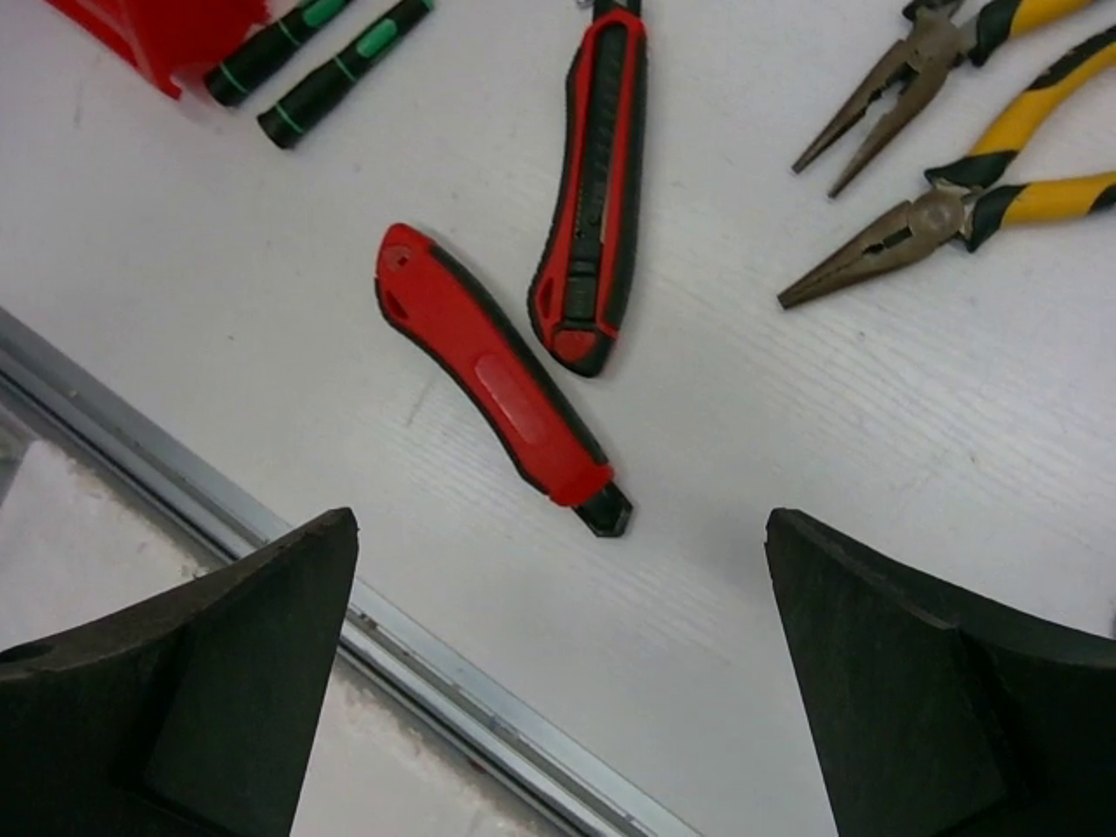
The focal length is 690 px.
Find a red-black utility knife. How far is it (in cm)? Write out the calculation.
Pixel: (583, 279)
Edge pixels: (562, 179), (639, 193)
Span in the image = √((639 − 562)² + (193 − 179)²) = 78 px
True span ≈ 3.2 cm
Depth = focal length × true span ÷ span in the image = 690 × 3.2 ÷ 78 = 28.3 cm
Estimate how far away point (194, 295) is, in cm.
34.3
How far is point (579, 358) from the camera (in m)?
0.272
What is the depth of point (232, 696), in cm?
9.5
